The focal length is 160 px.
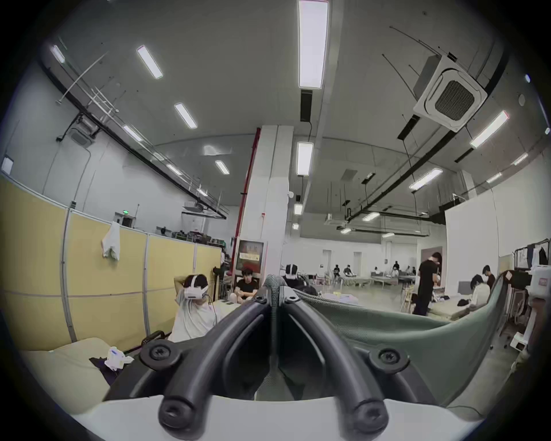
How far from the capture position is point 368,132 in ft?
13.46

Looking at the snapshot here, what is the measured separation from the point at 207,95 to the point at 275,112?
207.3 cm

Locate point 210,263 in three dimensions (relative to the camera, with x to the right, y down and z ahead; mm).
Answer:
(-1207, 786, 2827)

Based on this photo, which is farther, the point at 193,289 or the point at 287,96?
the point at 287,96

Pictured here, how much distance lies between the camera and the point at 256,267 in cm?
342.1

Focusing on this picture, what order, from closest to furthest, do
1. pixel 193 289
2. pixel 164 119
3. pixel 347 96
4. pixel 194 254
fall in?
pixel 193 289, pixel 194 254, pixel 347 96, pixel 164 119

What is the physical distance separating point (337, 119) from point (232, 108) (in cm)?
306.6

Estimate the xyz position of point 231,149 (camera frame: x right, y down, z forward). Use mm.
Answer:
(-1652, -2683, 5639)

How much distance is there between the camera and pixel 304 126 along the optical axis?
447.7 centimetres

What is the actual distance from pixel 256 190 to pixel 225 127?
2.76 m

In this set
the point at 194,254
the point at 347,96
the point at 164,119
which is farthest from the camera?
the point at 164,119

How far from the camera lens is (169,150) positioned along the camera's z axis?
576.8 cm

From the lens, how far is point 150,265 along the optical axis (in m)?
1.45

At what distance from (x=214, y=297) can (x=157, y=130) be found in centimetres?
640.4

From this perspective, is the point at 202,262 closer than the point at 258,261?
Yes

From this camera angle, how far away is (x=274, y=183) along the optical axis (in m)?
4.14

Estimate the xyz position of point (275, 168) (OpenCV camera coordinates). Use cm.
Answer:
(0.0, -140.3, 423.5)

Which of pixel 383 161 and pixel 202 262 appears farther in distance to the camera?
pixel 383 161

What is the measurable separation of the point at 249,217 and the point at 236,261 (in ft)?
3.58

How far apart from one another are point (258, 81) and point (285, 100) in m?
0.90

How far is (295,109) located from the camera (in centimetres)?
387.4

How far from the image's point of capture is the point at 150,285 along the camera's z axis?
55.54 inches

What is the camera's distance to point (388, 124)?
11.595ft
